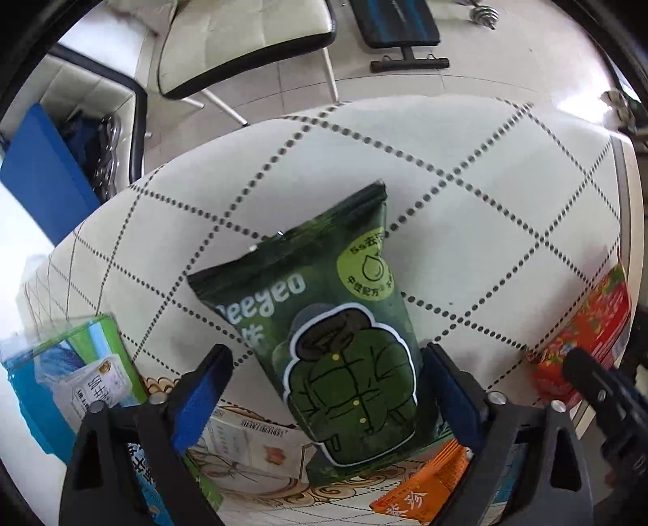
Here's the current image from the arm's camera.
Which has the larger depth value, the point at (305, 436) or the point at (431, 310)?
Answer: The point at (305, 436)
Looking at this photo, what's the depth of the white dotted tablecloth at (465, 226) (millimeters)?
Answer: 88 mm
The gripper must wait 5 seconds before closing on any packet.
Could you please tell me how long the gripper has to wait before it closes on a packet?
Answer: 5 seconds
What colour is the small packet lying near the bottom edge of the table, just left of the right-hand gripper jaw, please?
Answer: Orange
Can you see whether the point at (200, 102) or the point at (251, 441) is farther from the camera?
Answer: The point at (200, 102)
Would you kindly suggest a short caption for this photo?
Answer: Robot gripper over snack packets on a table
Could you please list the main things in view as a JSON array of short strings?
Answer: ["green snack bag", "blue and green packet", "orange packet", "red packet", "table with patterned cover", "chairs", "black gripper jaws", "tiled floor"]
